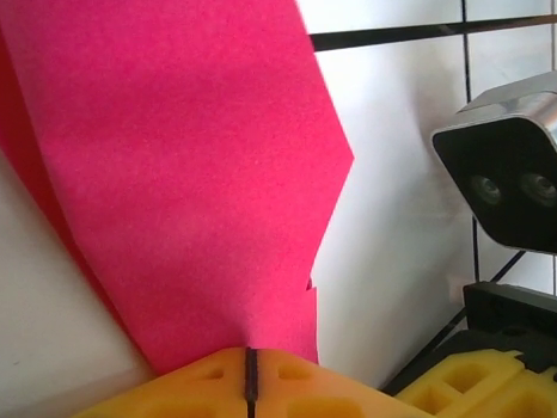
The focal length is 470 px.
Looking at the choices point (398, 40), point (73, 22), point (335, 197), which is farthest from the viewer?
point (398, 40)

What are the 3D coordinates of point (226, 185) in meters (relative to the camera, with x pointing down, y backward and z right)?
(-0.004, -0.082, -0.009)

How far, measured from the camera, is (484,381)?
121 millimetres

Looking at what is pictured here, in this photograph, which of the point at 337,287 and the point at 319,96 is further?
the point at 337,287

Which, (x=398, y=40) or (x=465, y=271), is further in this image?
(x=465, y=271)

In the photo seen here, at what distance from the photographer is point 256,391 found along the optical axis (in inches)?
2.89

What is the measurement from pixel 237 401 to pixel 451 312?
123 millimetres

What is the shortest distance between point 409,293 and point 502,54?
0.350ft

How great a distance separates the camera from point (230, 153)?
3.22 inches

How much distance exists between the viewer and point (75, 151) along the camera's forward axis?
6.4 cm

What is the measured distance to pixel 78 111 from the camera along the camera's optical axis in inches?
2.49

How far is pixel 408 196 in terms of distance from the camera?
0.143 meters

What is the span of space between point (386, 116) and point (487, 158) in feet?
0.092

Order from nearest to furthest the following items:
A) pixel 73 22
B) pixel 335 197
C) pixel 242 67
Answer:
1. pixel 73 22
2. pixel 242 67
3. pixel 335 197

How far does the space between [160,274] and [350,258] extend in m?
0.061

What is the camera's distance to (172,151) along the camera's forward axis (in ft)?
0.242

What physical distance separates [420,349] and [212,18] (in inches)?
4.92

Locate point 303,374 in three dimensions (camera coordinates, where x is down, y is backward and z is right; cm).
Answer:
(2.8, -8.0, 0.4)

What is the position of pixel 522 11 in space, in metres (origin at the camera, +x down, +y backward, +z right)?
(-0.083, -0.202, 0.102)

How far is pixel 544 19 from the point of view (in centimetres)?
22.3

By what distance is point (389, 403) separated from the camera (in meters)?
0.071

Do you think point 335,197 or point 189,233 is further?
point 335,197
